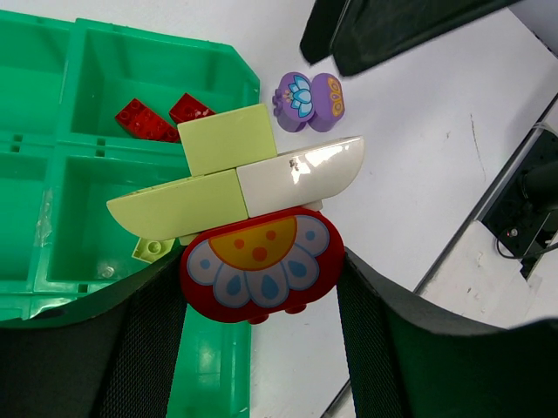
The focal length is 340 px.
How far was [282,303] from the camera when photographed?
129 millimetres

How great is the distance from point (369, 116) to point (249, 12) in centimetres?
20.6

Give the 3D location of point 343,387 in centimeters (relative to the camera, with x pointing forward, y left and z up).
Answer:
(37.7, -7.3, -19.6)

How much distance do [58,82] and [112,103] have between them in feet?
0.196

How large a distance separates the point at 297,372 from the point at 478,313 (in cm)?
24.3

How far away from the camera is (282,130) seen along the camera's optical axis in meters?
0.419

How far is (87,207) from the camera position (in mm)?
337

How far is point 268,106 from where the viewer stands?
16.54 inches

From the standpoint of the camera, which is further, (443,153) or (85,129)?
(443,153)

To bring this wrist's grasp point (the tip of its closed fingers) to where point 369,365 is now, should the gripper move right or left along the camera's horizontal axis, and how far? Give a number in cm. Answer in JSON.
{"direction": "right", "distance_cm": 3.2}

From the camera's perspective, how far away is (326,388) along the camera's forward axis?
37.2 centimetres

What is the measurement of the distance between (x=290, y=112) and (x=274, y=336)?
9.88 inches

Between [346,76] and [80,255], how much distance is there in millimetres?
304

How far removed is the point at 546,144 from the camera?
499 mm

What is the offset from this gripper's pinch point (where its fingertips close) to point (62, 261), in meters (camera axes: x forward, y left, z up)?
(0.124, 0.168, -0.023)

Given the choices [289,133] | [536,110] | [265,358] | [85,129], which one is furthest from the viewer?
[536,110]

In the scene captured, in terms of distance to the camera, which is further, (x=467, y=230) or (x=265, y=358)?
(x=467, y=230)

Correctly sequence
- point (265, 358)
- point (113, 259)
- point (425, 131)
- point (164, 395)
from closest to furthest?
1. point (164, 395)
2. point (113, 259)
3. point (265, 358)
4. point (425, 131)

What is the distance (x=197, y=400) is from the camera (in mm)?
336

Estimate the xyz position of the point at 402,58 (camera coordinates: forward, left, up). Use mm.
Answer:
(481, -177, 217)

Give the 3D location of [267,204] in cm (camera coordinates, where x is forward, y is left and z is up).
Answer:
(12.4, 0.4, 0.3)

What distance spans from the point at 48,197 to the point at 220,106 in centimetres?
20.9

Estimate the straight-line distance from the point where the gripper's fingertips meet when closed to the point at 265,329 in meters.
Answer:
0.247

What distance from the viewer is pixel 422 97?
0.476 metres

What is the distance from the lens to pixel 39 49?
32.9 centimetres

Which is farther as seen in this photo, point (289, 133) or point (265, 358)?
point (289, 133)

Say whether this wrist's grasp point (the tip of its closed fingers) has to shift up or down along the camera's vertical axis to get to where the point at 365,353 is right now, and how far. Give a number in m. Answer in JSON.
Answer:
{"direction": "down", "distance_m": 0.024}
